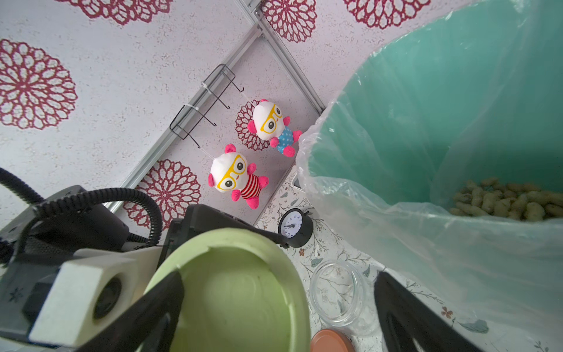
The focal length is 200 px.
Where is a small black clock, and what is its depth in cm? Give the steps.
Position in the image: (296, 224)
Opposite edges: (284, 214), (309, 238)
Size in the image = sqrt((309 - 284)**2 + (238 - 214)**2) = 35 px
Actual size ~ 9.1 cm
Distance = focal length * actual size / size in the image = 200 * 9.1 / 35 = 52.0 cm
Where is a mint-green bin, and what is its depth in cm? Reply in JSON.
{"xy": [446, 111], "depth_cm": 25.7}
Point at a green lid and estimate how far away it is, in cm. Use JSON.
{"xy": [221, 294], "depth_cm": 8.7}
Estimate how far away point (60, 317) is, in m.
0.081
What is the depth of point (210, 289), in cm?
8.7
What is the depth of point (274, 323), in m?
0.082
